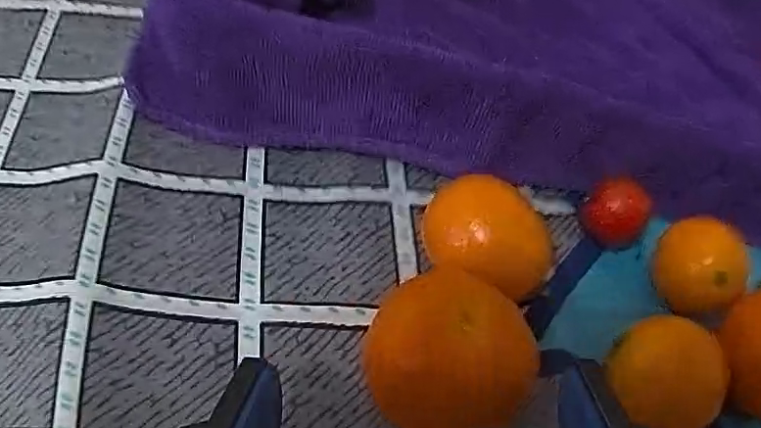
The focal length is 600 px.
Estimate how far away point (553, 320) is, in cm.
16.0
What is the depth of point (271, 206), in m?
0.163
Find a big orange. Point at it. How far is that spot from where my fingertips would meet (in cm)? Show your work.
Where the fingertips would meet: pixel (419, 374), depth ≈ 13.1 cm
Big orange: pixel (451, 356), depth ≈ 12.1 cm
Forward = object depth − fingertip depth = 12.1 − 13.1 = -1.0 cm
Right of the fingertips ≈ 0.6 cm
Down from the fingertips ≈ -0.6 cm
Total distance = √(forward² + right² + down²) = √((-1.0)² + 0.6² + (-0.6)²) = 1.3 cm
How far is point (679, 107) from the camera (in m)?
0.238
